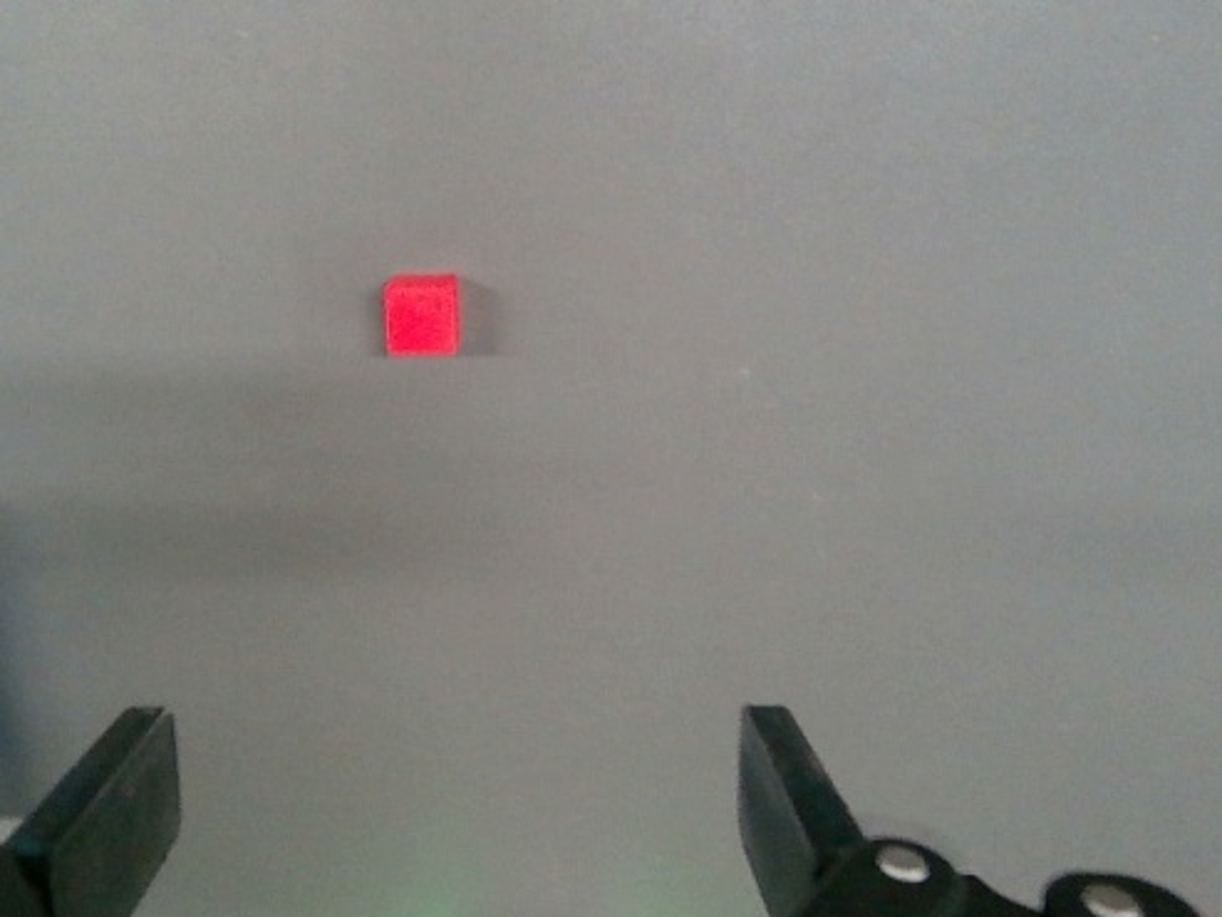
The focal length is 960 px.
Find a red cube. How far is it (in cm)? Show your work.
Position in the image: (422, 301)
Edges: (422, 276), (422, 355)
Size in pixels = 355 - 276 = 79 px
Real size: about 4.1 cm
Depth = focal length * real size / size in pixels = 960 * 4.1 / 79 = 49.8 cm
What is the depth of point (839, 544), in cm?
56.0
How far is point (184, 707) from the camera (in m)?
0.602
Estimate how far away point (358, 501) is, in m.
0.559
